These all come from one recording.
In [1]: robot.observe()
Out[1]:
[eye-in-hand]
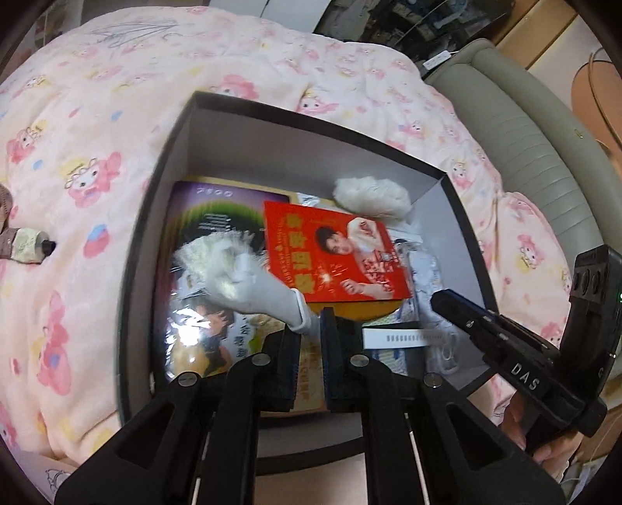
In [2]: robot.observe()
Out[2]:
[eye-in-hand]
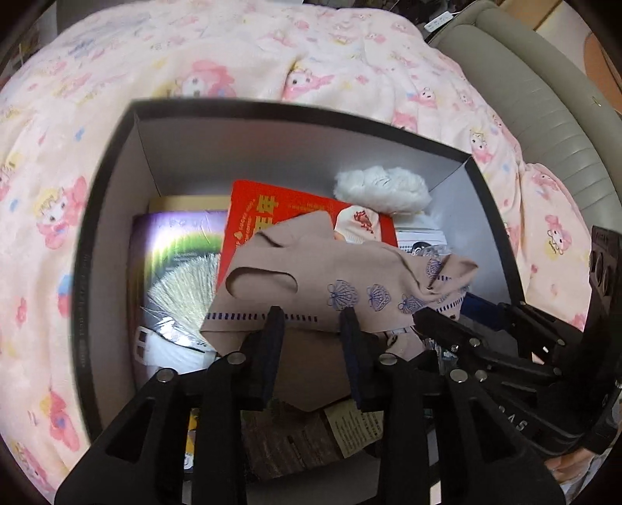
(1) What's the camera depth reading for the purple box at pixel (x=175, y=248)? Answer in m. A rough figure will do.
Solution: Around 0.13 meters.
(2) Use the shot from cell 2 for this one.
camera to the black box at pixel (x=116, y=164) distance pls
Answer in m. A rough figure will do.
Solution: About 0.09 meters from the camera.
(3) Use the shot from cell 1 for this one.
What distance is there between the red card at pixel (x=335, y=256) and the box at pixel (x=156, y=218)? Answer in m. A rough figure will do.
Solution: It's about 0.14 meters.
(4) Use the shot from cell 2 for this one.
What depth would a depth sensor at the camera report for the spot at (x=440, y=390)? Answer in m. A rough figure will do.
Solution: The spot at (x=440, y=390) sits about 0.06 meters away.
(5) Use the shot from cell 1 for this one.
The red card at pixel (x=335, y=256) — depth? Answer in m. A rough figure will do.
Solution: Roughly 0.19 meters from the viewpoint.
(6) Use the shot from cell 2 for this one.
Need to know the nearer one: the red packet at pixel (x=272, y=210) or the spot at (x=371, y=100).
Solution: The red packet at pixel (x=272, y=210) is nearer the lens.
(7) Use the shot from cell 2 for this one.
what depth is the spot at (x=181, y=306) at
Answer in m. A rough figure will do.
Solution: 0.12 meters.
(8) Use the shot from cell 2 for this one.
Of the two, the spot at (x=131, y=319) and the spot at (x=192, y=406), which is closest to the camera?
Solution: The spot at (x=192, y=406), it seems.
